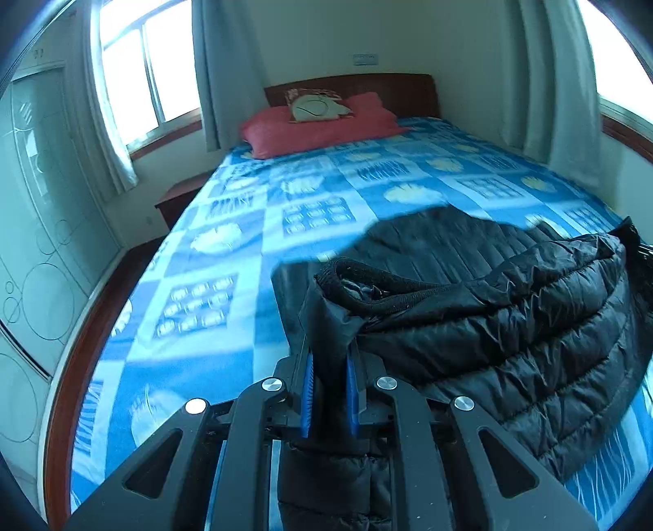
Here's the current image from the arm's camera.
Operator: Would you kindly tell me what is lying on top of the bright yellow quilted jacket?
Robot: The quilted jacket is black, not yellow.
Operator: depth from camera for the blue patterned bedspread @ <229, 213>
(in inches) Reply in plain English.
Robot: 26.1 in.
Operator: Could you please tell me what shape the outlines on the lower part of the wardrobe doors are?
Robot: Circles of various sizes
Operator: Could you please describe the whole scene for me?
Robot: This is a bedroom with a bed covered in blue and white patterned bedding, with pillows at a dark wooden headboard. A black quilted garment lies at the near end of the bed, by the gripper. There are curtained windows on both sides and a pale wardrobe on the left.
